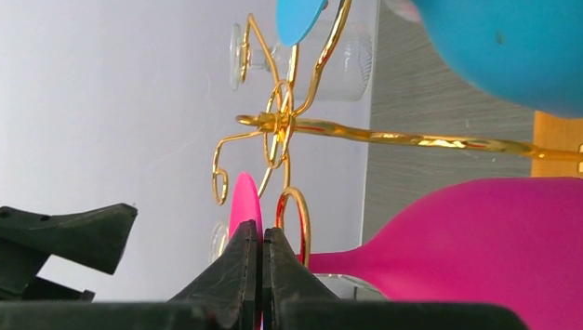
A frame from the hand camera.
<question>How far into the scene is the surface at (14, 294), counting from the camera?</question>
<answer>27.6 cm</answer>
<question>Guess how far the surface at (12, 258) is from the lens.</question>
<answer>28.7 cm</answer>
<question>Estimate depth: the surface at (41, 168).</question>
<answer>64.7 cm</answer>
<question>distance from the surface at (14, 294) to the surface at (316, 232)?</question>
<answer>61.8 cm</answer>
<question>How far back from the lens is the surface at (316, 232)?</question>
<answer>83.8 cm</answer>
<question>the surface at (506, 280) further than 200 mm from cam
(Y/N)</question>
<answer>N</answer>
